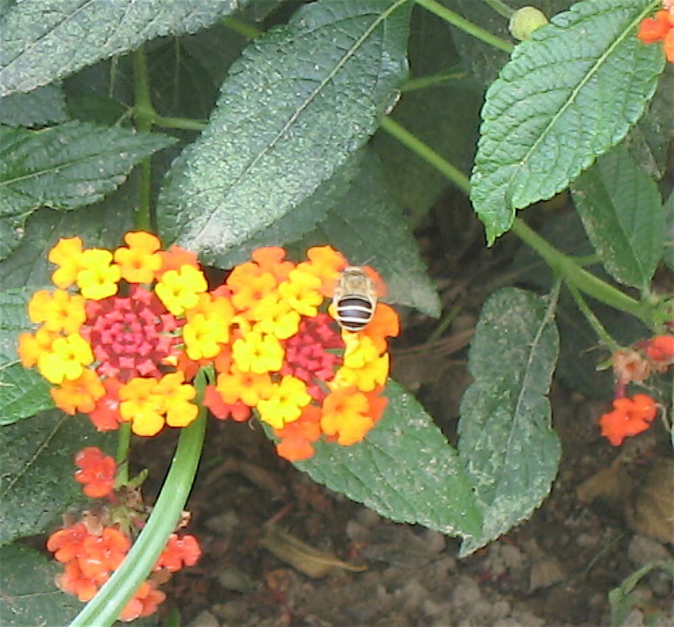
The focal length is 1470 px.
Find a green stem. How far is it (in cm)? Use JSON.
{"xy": [532, 237], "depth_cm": 30.8}
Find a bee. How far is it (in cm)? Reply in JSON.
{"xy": [354, 298], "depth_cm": 23.8}
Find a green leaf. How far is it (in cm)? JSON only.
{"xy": [510, 412], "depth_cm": 29.3}
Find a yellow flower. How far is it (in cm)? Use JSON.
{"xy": [142, 406], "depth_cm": 23.6}
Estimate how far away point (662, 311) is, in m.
0.286
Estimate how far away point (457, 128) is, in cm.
33.7
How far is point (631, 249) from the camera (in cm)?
29.9
